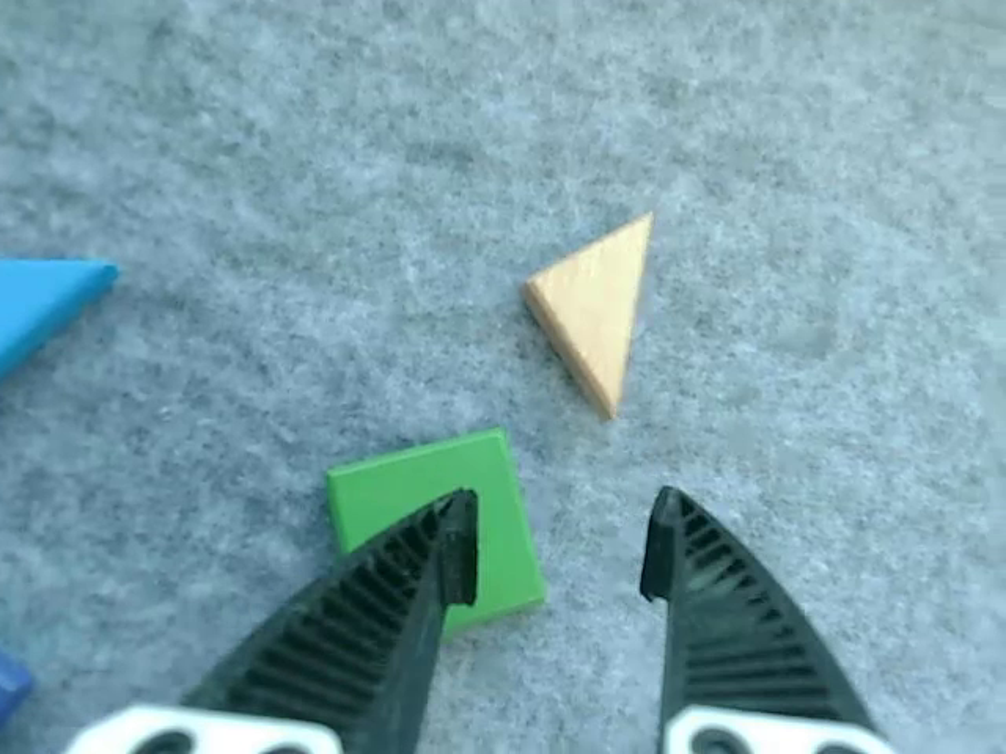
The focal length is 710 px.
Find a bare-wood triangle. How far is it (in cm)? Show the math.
Location: (596, 321)
Edges: (526, 297), (635, 317)
Size in pixels = sqrt((635 - 526)**2 + (317 - 297)**2) = 111 px
Physical size ~ 2.4 cm
Depth = focal length * physical size / size in pixels = 710 * 2.4 / 111 = 15.4 cm
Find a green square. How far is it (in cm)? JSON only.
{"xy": [505, 542], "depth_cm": 13.7}
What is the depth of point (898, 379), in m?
0.172
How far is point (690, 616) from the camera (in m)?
0.091
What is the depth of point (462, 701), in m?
0.137
